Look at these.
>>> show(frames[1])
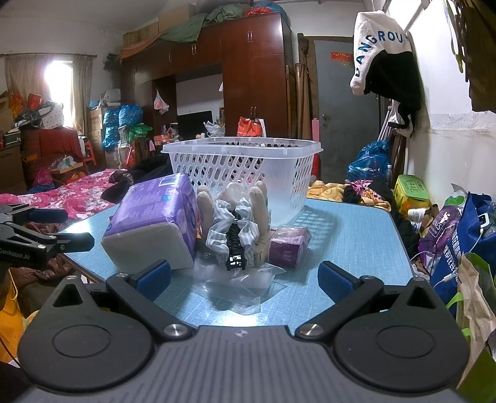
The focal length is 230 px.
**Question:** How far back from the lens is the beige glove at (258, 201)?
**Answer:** 0.285 m.

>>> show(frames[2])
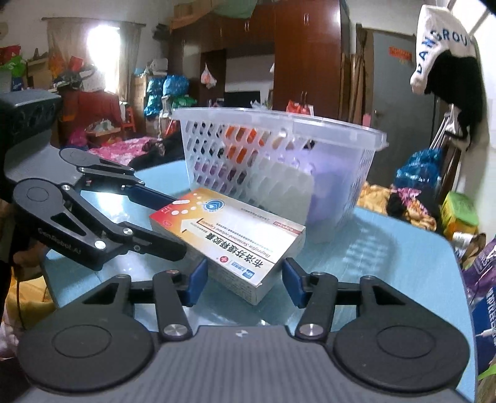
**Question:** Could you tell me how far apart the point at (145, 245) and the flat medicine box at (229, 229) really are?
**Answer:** 0.063 m.

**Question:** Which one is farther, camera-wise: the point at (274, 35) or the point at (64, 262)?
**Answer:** The point at (274, 35).

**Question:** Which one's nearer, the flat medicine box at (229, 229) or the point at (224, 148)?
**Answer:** The flat medicine box at (229, 229).

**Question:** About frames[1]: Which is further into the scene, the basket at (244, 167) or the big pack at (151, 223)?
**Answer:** The basket.

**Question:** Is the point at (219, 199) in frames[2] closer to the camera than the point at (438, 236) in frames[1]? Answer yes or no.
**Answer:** Yes.

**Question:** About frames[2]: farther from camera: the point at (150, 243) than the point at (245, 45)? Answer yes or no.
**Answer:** No.

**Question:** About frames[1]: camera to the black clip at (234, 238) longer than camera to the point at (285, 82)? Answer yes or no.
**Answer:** No.

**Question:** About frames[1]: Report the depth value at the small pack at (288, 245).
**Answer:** 0.257 m.

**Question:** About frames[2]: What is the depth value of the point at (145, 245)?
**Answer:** 0.155 m.

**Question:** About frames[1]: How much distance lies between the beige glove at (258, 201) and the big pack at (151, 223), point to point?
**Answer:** 0.131 m.

